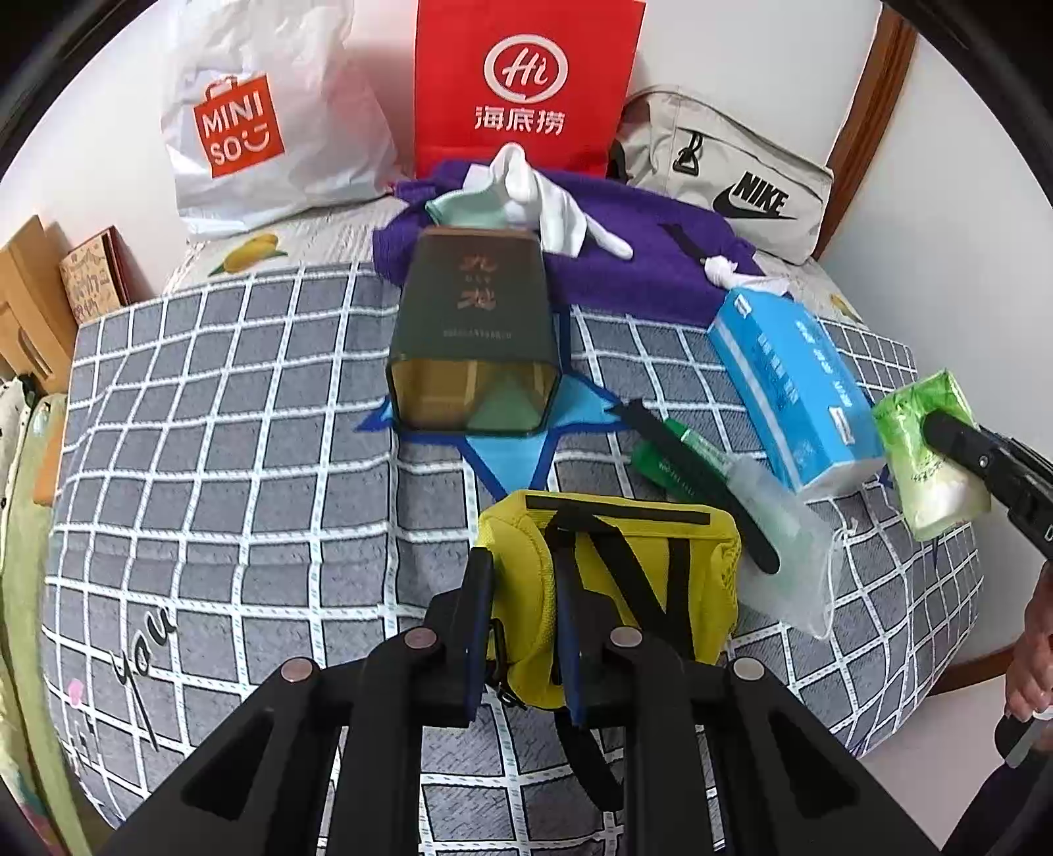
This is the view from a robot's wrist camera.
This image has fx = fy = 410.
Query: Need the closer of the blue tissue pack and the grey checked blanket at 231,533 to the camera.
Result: the grey checked blanket
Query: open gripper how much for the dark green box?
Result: 7.5 cm
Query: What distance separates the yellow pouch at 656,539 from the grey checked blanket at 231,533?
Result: 20.2 cm
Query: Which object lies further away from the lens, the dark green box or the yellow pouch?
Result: the dark green box
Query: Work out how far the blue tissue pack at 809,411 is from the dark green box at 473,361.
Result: 19.9 cm
